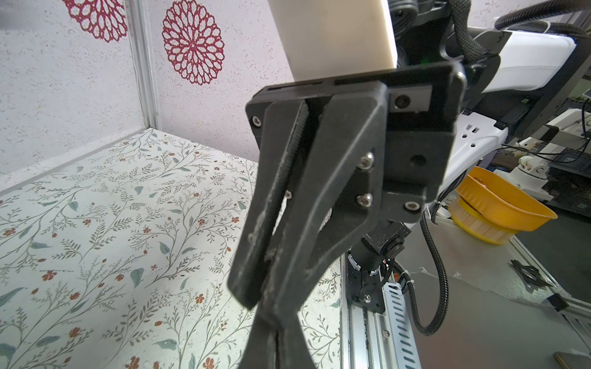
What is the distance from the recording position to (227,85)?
26.09 inches

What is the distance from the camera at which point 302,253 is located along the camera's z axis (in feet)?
0.220

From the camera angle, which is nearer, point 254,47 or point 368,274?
point 368,274

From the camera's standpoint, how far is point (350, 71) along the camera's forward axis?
0.099 metres

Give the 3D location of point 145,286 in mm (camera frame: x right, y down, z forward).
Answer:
(-220, 162, 344)

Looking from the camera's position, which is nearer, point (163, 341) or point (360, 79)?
point (360, 79)

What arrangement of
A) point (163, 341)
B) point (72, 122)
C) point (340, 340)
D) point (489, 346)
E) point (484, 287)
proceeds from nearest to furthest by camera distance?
point (163, 341), point (340, 340), point (489, 346), point (484, 287), point (72, 122)

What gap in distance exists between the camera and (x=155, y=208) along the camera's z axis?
47.5 cm

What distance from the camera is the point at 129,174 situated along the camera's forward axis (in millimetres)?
545

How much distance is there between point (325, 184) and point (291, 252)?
0.024m

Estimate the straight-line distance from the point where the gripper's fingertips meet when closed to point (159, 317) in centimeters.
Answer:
31.8

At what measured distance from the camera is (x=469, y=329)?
1.306ft

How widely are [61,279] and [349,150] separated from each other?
473 millimetres

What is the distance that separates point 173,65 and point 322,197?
31.11 inches

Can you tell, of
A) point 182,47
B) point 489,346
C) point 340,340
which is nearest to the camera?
point 340,340

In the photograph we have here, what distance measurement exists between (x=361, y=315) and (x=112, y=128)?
842 millimetres

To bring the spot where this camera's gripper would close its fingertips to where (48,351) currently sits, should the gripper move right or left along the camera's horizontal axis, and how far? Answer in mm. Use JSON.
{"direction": "left", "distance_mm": 292}

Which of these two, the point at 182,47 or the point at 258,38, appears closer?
the point at 258,38

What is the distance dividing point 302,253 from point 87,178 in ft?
2.121

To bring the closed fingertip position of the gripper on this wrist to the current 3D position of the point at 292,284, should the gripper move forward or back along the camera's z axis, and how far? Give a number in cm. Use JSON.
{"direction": "back", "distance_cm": 2.8}

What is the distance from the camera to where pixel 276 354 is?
0.204 feet

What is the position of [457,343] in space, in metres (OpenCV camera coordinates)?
(0.327, 0.272, 0.373)

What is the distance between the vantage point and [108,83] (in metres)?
0.615

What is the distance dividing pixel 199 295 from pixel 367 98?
381 millimetres

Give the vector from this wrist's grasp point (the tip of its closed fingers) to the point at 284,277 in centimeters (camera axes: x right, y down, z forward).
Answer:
(0.3, -2.4, -3.0)

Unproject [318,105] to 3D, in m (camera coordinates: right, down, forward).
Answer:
(0.018, -0.033, 0.092)

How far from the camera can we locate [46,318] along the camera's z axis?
28.6cm
